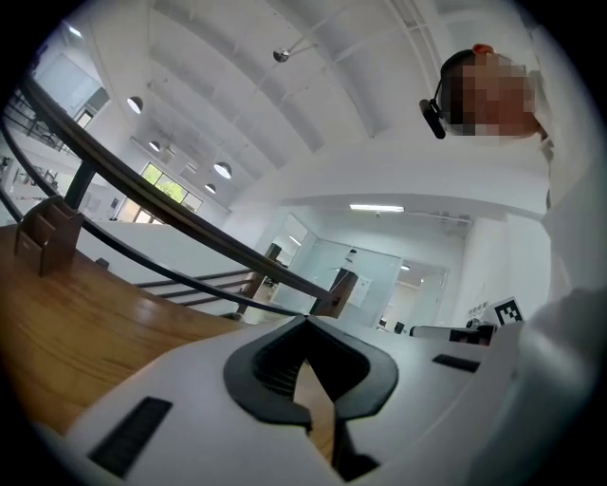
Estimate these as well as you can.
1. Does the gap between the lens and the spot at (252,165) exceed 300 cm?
Yes
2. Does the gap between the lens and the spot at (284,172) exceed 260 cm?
Yes
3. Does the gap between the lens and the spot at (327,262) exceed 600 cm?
No
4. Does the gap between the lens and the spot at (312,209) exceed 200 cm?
Yes
